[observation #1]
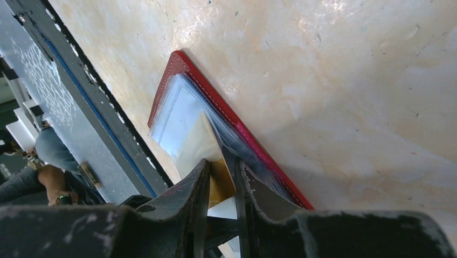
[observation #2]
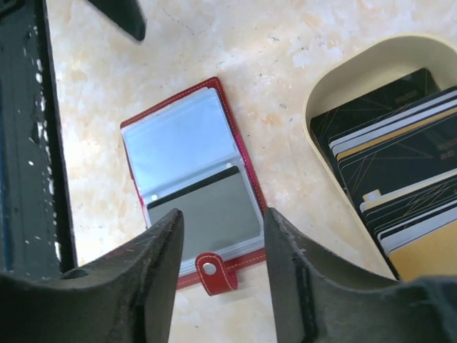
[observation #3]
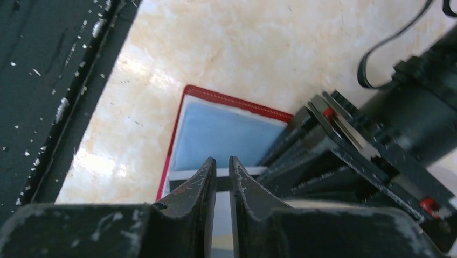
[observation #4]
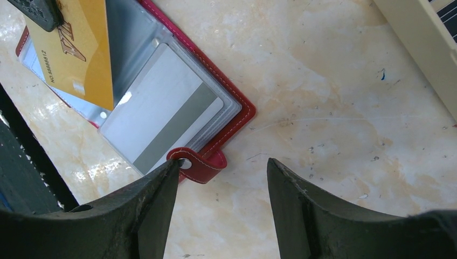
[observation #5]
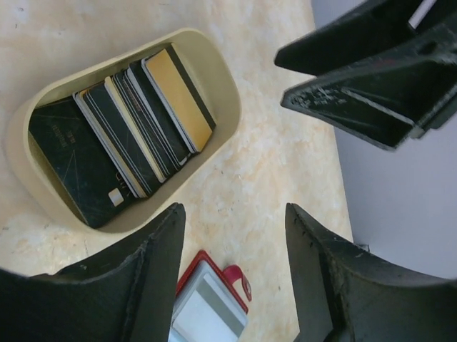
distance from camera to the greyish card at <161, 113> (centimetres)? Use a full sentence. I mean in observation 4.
The greyish card at <161, 113> has a depth from the camera of 16 cm.
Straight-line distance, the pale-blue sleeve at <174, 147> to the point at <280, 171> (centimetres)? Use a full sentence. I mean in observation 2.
distance from the pale-blue sleeve at <174, 147> to the point at <280, 171> is roughly 9 cm
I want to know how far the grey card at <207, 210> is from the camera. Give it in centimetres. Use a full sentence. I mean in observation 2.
Seen from the camera, the grey card at <207, 210> lies at a depth of 24 cm.
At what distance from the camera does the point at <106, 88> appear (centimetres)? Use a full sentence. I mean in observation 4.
The depth of the point at <106, 88> is 15 cm.
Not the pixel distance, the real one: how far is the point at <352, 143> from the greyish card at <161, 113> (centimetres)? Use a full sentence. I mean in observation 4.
From the point at <352, 143> to the greyish card at <161, 113> it is 13 cm.
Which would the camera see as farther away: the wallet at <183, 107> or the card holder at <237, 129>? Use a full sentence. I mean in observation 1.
Of the wallet at <183, 107> and the card holder at <237, 129>, the one farther from the camera is the wallet.
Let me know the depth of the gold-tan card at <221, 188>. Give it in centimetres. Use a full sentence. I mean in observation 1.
The depth of the gold-tan card at <221, 188> is 15 cm.
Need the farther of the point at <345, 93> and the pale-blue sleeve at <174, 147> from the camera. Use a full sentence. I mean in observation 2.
Between the point at <345, 93> and the pale-blue sleeve at <174, 147>, the greater distance from the camera belongs to the pale-blue sleeve at <174, 147>.
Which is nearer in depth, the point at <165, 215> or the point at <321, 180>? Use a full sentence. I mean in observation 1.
Of the point at <165, 215> and the point at <321, 180>, the shallower in depth is the point at <165, 215>.
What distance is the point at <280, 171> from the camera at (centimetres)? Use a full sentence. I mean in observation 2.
The camera sees the point at <280, 171> at a depth of 24 cm.
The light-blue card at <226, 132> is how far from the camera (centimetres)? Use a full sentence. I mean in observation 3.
The light-blue card at <226, 132> is at a depth of 18 cm.
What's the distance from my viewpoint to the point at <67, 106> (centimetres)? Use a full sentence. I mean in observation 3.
Seen from the camera, the point at <67, 106> lies at a depth of 17 cm.
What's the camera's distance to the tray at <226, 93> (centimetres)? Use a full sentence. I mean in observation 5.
The tray at <226, 93> appears at a camera distance of 30 cm.
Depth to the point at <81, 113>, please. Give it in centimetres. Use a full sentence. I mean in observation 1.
The range from the camera to the point at <81, 113> is 36 cm.
